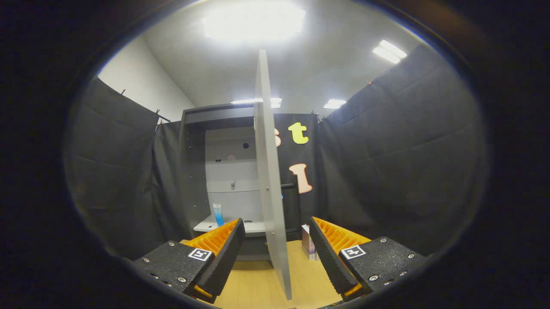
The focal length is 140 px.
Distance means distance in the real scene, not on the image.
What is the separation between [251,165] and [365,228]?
1.008m

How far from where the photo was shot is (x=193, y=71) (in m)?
1.566

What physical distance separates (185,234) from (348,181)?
1.507 m

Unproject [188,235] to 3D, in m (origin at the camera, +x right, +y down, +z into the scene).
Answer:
(-0.779, 0.747, 0.859)

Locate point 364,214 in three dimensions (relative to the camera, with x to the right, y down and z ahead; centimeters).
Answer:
(66.3, 48.0, 86.4)

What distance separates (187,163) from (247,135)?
17.34 inches

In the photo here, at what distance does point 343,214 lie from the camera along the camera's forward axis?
3.395ft

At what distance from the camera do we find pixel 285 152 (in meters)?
1.361

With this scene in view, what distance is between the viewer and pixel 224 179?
79.5 cm

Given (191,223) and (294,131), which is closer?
(191,223)

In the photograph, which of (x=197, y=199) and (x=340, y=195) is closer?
(x=197, y=199)

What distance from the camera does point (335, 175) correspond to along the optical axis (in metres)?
1.203

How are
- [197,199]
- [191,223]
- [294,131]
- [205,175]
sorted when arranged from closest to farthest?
[191,223], [197,199], [205,175], [294,131]

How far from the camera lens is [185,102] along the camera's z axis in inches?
86.59

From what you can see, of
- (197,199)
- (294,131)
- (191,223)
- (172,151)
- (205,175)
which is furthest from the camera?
(294,131)

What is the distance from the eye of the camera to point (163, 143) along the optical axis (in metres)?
1.047

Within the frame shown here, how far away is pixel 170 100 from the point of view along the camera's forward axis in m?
1.618

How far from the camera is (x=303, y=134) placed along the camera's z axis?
57.98 inches

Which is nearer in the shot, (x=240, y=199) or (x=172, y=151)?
(x=240, y=199)

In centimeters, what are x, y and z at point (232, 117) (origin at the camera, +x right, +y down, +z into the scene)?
(-21.4, -22.4, 60.0)

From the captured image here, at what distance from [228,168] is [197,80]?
7.601 ft

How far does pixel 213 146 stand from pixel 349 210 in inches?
46.07

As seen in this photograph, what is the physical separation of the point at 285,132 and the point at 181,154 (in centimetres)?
110.1
